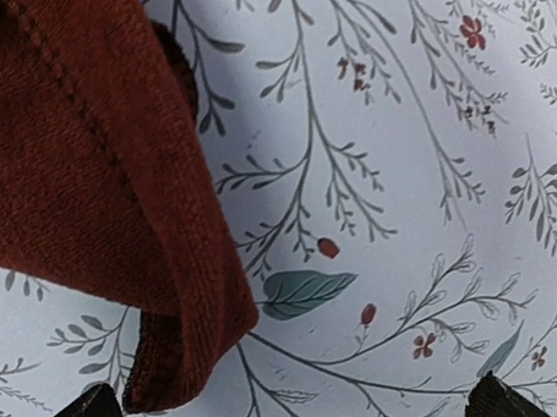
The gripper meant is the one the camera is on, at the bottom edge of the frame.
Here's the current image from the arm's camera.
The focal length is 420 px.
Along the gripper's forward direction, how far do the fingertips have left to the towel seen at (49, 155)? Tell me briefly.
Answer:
Approximately 23 millimetres.
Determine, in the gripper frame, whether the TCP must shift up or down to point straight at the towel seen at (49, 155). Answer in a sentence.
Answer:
Move up.
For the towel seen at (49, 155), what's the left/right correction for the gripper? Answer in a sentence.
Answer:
My estimate is 59 millimetres left.
